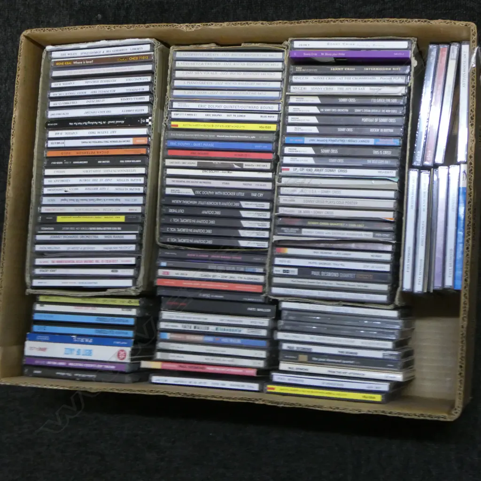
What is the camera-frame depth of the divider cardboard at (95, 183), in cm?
130.2
